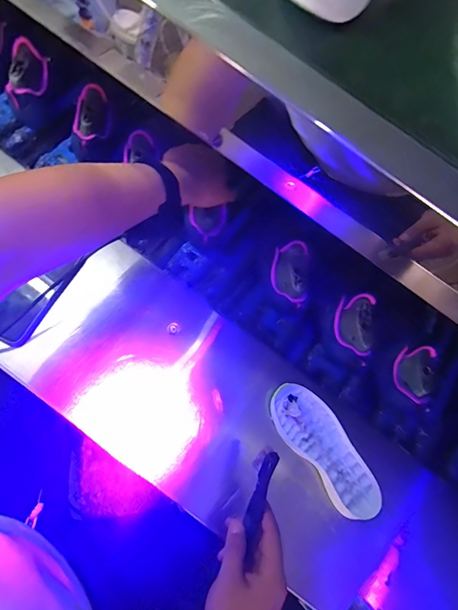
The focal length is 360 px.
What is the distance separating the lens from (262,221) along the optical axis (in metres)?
0.677

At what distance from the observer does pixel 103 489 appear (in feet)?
3.646

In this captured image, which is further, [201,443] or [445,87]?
[201,443]

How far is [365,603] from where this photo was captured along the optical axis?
1.550 feet

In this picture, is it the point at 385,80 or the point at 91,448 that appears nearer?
the point at 385,80

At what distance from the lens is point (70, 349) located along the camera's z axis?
2.327ft

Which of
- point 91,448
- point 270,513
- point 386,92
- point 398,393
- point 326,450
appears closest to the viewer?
point 386,92

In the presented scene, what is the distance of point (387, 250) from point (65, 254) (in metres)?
0.494

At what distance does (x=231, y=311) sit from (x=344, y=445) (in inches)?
10.47

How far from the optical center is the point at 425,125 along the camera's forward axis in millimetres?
282

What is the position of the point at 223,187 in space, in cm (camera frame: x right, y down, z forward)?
(-0.8, -17.1, 52.5)

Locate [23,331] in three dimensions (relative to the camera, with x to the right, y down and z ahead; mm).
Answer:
(-276, 36, 489)

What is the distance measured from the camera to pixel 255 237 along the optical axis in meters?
0.667

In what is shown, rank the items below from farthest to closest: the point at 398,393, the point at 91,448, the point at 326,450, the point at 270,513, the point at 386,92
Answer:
the point at 91,448 → the point at 398,393 → the point at 326,450 → the point at 270,513 → the point at 386,92

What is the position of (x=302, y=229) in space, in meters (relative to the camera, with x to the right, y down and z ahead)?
(0.133, -0.137, 0.656)

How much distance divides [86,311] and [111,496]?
70.5 cm

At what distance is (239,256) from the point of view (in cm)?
64.5

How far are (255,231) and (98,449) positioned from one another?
0.886 metres

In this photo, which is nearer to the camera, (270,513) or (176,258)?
(270,513)

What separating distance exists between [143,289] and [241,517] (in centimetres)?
45.0

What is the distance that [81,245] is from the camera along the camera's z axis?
34.9 centimetres

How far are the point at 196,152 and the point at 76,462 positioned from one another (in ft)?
3.344

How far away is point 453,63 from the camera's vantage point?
31.4 centimetres
